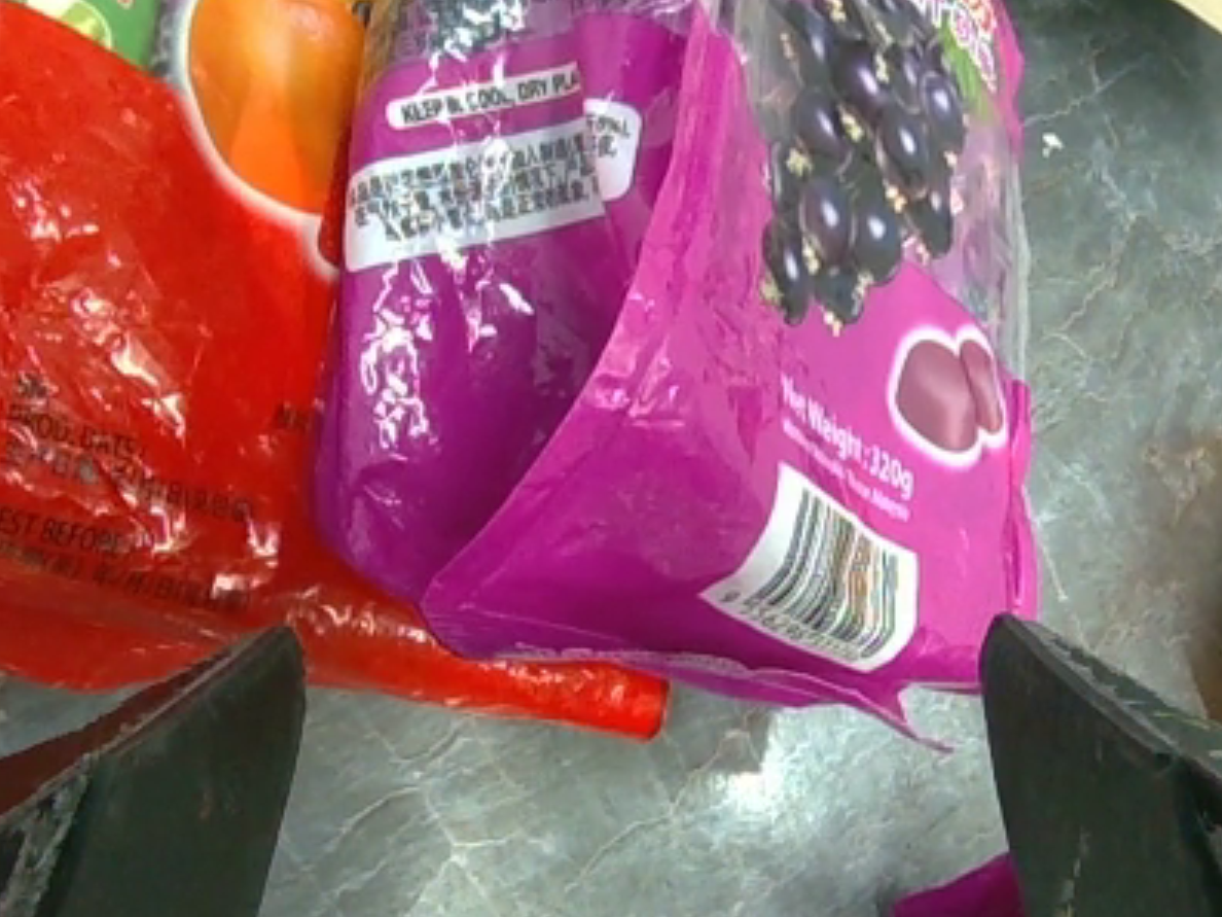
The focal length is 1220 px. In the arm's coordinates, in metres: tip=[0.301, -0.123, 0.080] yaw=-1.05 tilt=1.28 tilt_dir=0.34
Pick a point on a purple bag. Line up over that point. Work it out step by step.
Purple bag: at (680, 402)
Where the gripper would land: (511, 702)
Gap right in the picture ≈ -0.005 m, after correcting for the viewing angle (in raw pixels, the point is right of the landing spot)
Gap up in the picture ≈ 0.026 m
Picture right, in the arm's axes = (cos(yaw), sin(yaw)) = (cos(-1.05), sin(-1.05)) = (0.498, -0.867)
Picture up, in the arm's axes = (-sin(yaw), cos(yaw)) = (0.867, 0.498)
Move = gap right · picture right + gap up · picture up = -0.005 · (0.498, -0.867) + 0.026 · (0.867, 0.498) = (0.020, 0.017) m
Target = tip + move = (0.301, -0.123) + (0.020, 0.017) = (0.321, -0.106) m
Distance to move = √(0.020² + 0.017²) = 0.026 m
Lined up before moving (within 0.02 m)? 0.026 ≥ 0.02, so no
